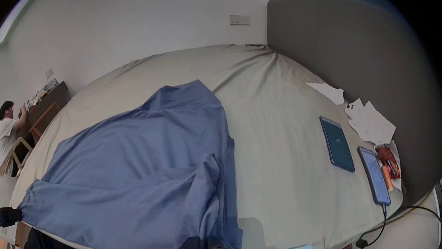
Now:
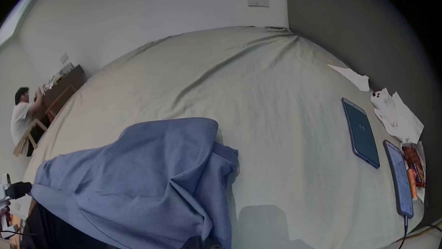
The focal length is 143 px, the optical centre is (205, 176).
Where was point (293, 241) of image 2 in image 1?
[295, 236]
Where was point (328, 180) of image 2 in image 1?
[313, 188]
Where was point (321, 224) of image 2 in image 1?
[312, 221]
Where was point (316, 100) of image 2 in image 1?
[298, 121]
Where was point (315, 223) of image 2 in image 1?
[308, 221]
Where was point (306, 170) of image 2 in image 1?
[296, 183]
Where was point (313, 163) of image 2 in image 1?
[301, 176]
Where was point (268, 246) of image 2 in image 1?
[278, 243]
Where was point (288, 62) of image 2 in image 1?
[271, 85]
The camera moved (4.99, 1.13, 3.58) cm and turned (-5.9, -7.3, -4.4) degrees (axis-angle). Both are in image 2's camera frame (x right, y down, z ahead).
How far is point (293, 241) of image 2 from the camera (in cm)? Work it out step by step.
Same point in image 1: (295, 236)
Lens distortion: too large to triangulate
Estimated depth ≈ 12.3 cm
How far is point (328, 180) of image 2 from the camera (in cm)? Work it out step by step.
Same point in image 1: (313, 188)
Lens distortion: too large to triangulate
Estimated depth ≈ 14.1 cm
